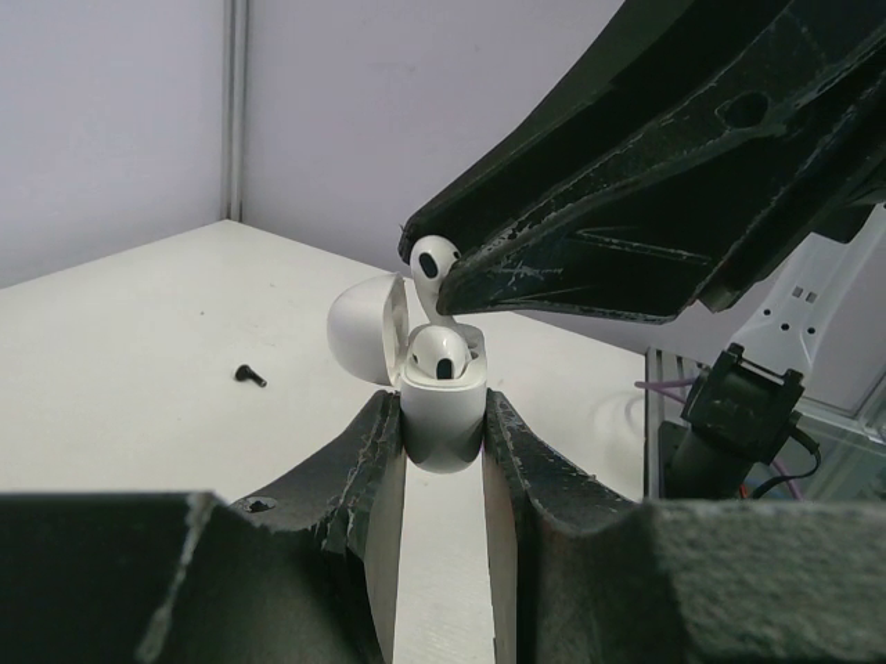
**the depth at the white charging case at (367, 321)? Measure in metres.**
Roughly 0.125 metres.

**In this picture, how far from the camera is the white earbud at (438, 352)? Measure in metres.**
Looks like 0.126 metres.

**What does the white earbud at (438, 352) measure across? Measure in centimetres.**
My estimate is 1.4 centimetres.

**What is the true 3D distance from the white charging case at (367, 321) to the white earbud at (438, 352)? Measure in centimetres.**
Roughly 1.8 centimetres.

